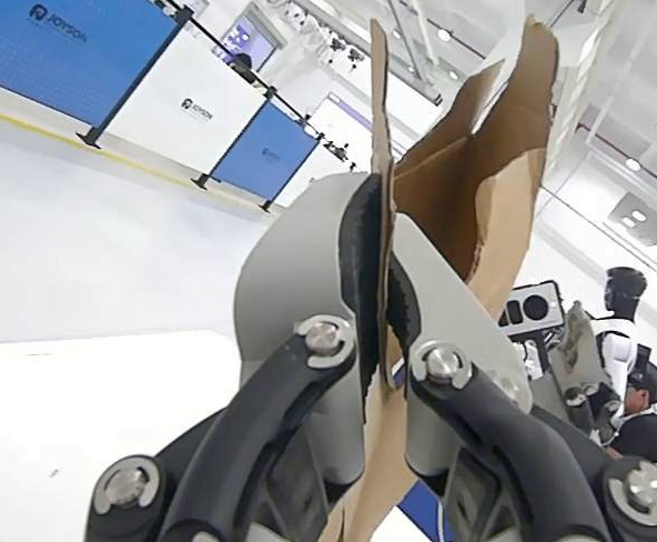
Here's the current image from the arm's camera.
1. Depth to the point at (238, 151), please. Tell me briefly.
In camera coordinates, the point at (238, 151) has a depth of 495.1 centimeters.
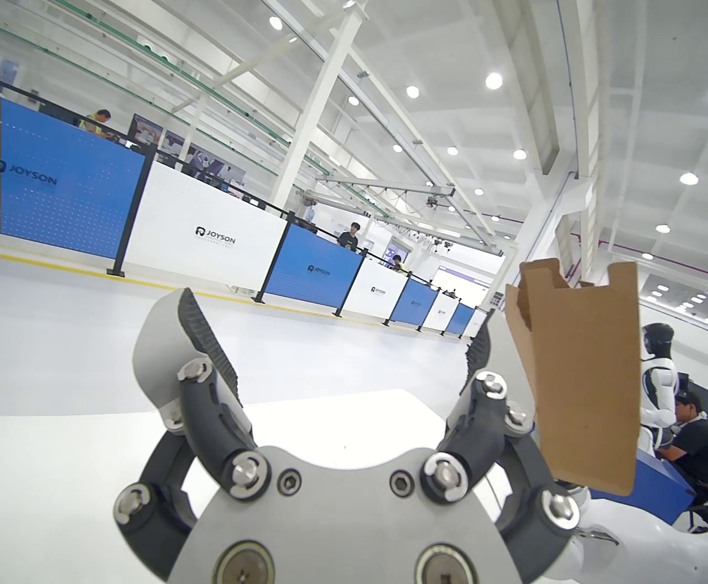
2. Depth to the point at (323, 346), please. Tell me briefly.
In camera coordinates, the point at (323, 346) has a depth of 282.4 centimeters.
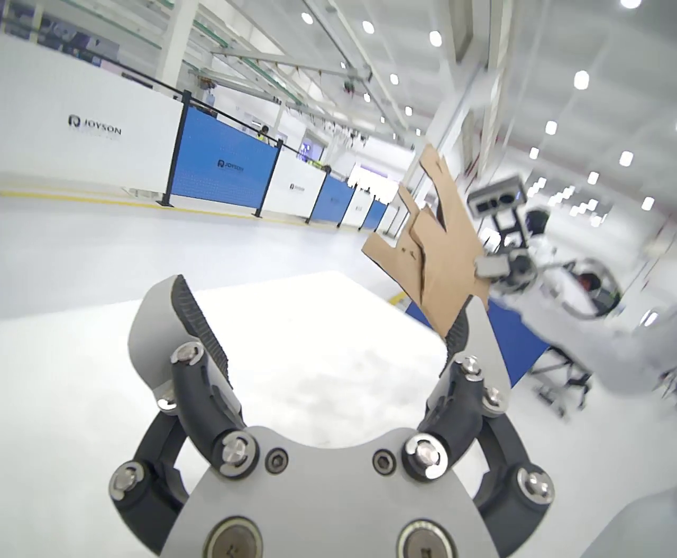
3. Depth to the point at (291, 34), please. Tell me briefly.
In camera coordinates, the point at (291, 34) has a depth of 467.1 centimeters.
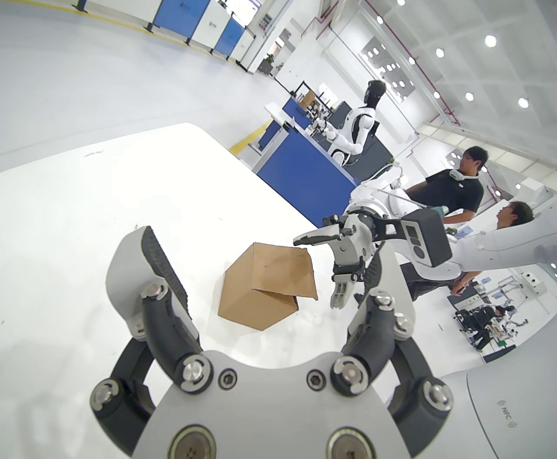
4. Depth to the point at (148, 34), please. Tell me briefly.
In camera coordinates, the point at (148, 34) has a depth of 300.6 centimeters.
